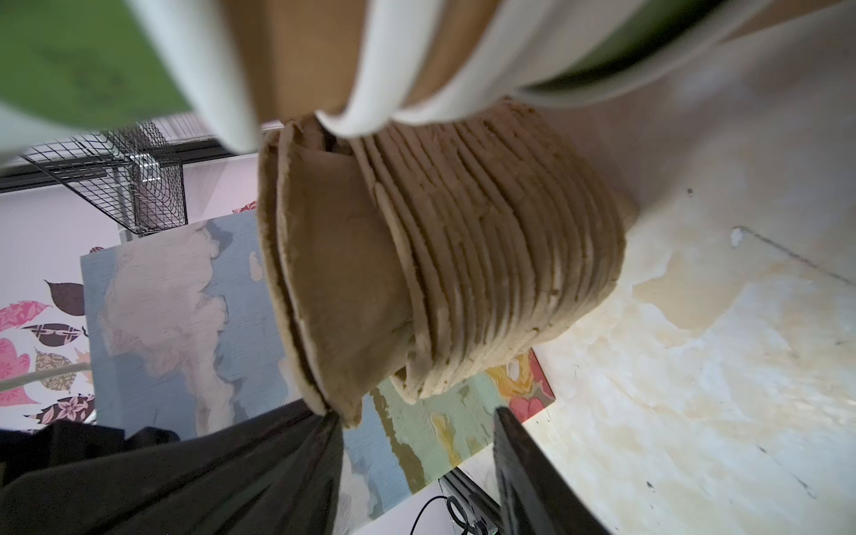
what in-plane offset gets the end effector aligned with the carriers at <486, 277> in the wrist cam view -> right 0.020m, up 0.042m
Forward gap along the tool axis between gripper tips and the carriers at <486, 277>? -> about 0.016m
